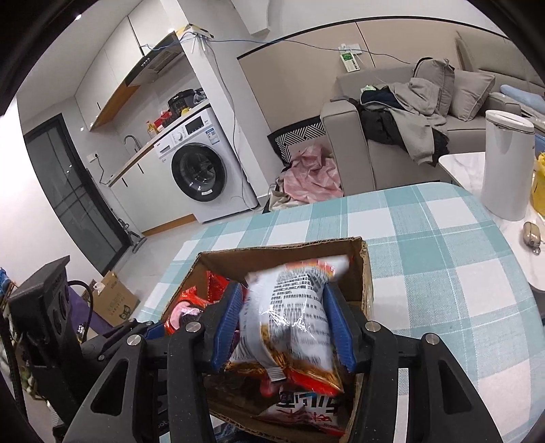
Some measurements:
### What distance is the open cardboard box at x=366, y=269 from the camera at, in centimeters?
about 13.7 centimeters

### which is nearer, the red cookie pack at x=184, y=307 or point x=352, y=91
the red cookie pack at x=184, y=307

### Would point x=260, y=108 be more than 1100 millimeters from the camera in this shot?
yes

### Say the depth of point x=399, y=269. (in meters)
about 0.233 meters

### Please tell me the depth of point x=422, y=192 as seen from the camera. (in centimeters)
about 32.3 centimeters

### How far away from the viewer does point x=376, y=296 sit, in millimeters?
about 220 millimeters

